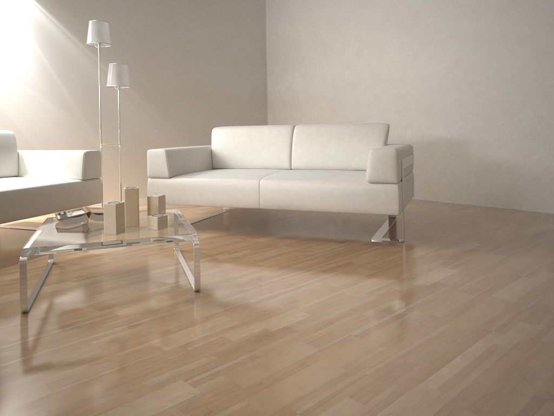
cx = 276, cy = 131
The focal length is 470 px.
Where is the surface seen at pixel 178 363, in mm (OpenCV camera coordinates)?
(-297, 697, 1426)

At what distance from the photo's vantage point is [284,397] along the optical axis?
4.06 ft

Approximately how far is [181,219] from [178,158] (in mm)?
1083

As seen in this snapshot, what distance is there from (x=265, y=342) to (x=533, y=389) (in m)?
0.78

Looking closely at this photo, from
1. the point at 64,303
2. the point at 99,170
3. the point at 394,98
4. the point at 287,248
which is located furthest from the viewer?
the point at 394,98

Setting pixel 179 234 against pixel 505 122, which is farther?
pixel 505 122

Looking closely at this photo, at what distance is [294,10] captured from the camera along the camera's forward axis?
580 centimetres

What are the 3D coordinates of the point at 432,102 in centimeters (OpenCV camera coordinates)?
(147, -28, 450)

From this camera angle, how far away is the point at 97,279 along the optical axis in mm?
2263

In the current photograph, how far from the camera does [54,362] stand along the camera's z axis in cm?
145

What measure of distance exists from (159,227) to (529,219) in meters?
2.78

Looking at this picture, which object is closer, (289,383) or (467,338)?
(289,383)

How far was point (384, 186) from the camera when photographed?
279 centimetres

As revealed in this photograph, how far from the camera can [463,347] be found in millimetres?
1498

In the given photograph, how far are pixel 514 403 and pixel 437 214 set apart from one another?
8.91 ft

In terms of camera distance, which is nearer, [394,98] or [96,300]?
[96,300]

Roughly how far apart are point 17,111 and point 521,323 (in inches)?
161

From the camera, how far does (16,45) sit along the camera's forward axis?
4.14 m

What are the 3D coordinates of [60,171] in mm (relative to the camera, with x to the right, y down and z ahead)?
(-1542, 280, 3372)

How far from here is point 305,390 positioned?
127 cm

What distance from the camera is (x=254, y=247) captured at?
283 centimetres

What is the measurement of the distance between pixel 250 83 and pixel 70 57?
2.23 meters

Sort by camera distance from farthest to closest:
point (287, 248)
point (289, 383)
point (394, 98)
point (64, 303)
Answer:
point (394, 98) → point (287, 248) → point (64, 303) → point (289, 383)
